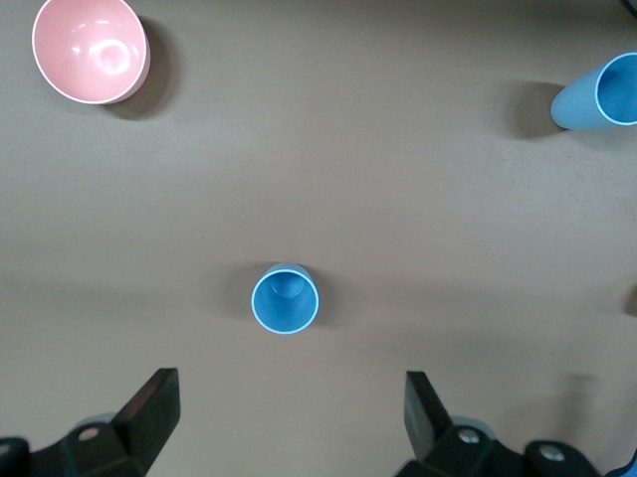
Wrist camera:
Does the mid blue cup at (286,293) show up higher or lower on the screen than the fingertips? higher
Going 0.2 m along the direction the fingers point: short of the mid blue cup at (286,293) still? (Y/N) Y
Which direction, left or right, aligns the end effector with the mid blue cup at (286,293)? left
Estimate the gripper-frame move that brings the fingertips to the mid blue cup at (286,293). 0.035 m left / 0.061 m down / 0.381 m forward
